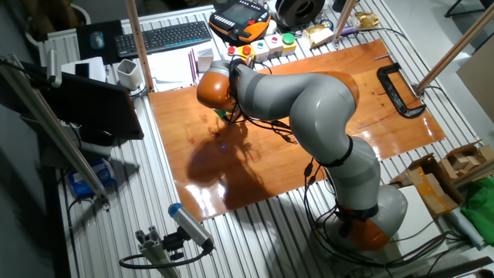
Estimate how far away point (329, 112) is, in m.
0.81
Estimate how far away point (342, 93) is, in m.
0.83
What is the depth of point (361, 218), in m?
0.93
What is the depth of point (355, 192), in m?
0.92
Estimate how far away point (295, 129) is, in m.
0.83
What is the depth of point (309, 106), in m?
0.81
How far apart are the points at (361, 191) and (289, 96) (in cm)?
31.2
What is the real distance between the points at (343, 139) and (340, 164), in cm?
7.0
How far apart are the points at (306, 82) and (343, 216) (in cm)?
38.1
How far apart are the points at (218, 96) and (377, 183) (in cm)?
51.5
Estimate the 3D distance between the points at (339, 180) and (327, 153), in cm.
12.0
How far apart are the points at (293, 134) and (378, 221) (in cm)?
33.9
